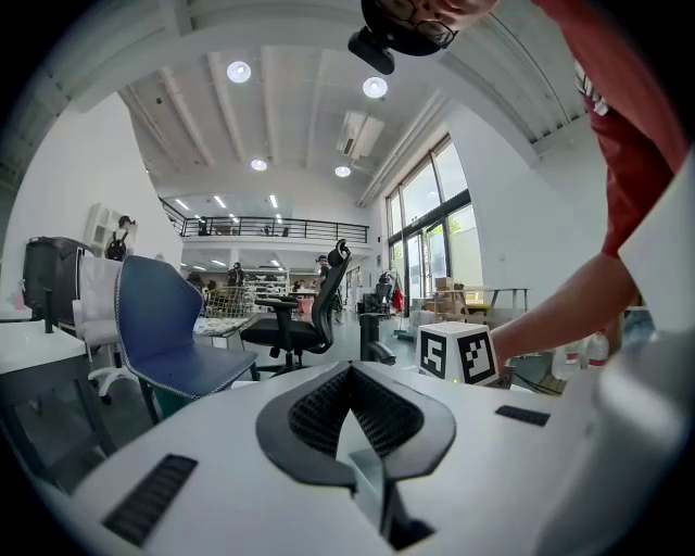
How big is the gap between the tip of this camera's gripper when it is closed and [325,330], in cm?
90.9

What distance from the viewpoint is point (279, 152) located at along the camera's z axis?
4.83 metres

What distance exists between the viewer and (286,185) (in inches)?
222.63

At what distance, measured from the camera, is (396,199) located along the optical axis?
529.1 cm

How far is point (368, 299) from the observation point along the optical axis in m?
5.62

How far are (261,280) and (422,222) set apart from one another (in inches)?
223.00

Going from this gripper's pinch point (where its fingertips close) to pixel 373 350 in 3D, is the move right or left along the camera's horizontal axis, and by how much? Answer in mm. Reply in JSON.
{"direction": "right", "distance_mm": 44}

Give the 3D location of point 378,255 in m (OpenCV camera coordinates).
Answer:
(1.185, -0.920, 5.952)

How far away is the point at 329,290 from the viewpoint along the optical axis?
3.507 ft

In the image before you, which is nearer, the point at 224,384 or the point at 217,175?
the point at 224,384

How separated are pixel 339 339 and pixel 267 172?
21.744 ft

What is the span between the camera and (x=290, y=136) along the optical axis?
13.890 ft

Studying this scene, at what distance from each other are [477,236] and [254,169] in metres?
7.52

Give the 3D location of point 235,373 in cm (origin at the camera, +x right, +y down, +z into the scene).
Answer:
(-37.6, 31.3, 45.0)

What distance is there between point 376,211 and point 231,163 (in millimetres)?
6150

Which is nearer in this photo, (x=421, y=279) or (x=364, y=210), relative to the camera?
(x=421, y=279)

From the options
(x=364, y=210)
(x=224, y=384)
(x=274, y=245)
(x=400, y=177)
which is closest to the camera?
(x=224, y=384)

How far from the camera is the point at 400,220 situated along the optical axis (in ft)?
16.89

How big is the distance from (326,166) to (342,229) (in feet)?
8.31

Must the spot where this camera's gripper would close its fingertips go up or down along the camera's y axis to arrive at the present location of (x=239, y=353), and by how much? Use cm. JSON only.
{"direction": "down", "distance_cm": 26.2}

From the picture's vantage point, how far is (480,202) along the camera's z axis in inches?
84.28

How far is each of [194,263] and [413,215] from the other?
8954 millimetres

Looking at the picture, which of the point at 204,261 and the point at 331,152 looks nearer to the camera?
the point at 331,152

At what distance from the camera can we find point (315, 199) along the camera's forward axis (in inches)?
235.77

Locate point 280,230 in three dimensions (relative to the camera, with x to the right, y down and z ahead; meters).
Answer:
(-2.534, -1.933, 5.962)

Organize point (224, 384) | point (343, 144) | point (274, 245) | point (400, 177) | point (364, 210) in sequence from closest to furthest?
point (224, 384), point (343, 144), point (400, 177), point (274, 245), point (364, 210)

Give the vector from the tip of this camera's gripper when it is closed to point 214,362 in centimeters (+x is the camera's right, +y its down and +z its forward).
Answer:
(-50.6, 25.6, 37.5)
